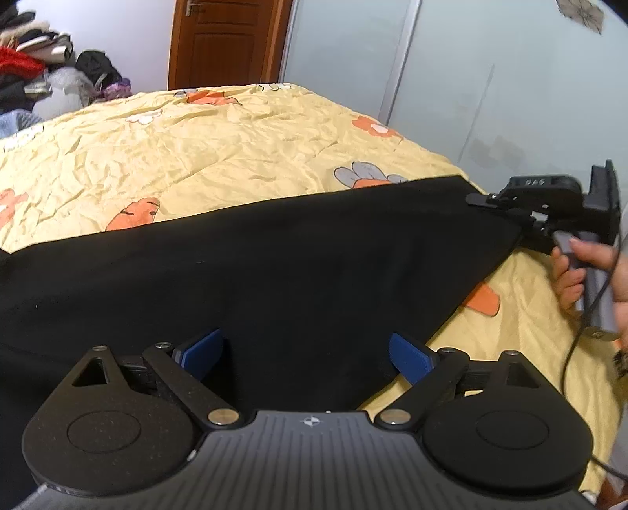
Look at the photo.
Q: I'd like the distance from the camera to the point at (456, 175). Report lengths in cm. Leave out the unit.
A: 37.2
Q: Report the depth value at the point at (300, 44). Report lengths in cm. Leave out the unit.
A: 106.0
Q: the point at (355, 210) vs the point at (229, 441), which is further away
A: point at (355, 210)
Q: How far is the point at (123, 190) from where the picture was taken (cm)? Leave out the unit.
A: 24.5
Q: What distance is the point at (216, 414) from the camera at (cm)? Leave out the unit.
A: 6.1
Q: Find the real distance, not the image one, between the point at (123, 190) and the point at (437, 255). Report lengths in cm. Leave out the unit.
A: 30.4
